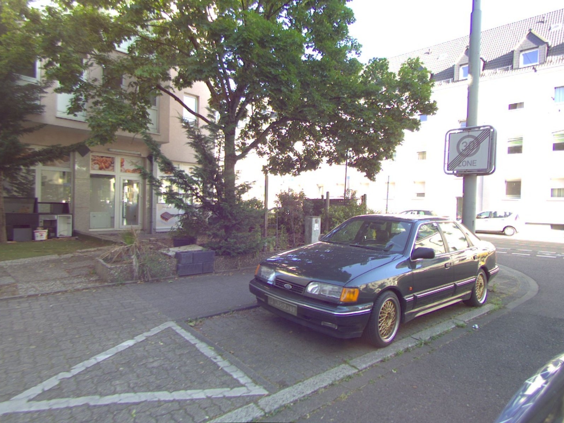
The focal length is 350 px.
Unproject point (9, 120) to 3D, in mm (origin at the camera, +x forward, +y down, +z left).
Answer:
(8948, -2368, 7393)

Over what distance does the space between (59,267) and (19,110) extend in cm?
625

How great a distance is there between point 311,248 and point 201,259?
2.72 metres

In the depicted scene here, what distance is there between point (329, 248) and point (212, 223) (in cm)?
319

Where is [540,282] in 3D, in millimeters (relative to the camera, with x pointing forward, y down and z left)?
(7788, 1436, -5403)

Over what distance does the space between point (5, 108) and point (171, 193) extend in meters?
5.73

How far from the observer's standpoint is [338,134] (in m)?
9.24

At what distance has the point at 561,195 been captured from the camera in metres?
24.8

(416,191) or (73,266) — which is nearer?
(73,266)

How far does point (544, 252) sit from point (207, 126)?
40.8ft

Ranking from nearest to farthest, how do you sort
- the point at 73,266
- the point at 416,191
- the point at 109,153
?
the point at 73,266, the point at 109,153, the point at 416,191

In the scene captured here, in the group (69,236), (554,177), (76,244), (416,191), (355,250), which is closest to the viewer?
(355,250)

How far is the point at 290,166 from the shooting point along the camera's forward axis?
13.3 meters

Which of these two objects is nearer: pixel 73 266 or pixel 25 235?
pixel 73 266

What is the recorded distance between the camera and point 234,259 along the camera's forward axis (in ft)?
23.7

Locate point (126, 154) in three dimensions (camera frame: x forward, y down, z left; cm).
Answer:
(1393, -224, 642)

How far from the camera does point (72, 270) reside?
20.3ft

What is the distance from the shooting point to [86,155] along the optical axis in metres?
12.6

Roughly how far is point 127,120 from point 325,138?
7441 millimetres

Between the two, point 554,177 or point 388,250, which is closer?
point 388,250

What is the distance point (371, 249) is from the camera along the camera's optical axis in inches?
175

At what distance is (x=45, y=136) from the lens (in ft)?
38.0

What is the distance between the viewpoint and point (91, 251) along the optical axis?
7928 millimetres
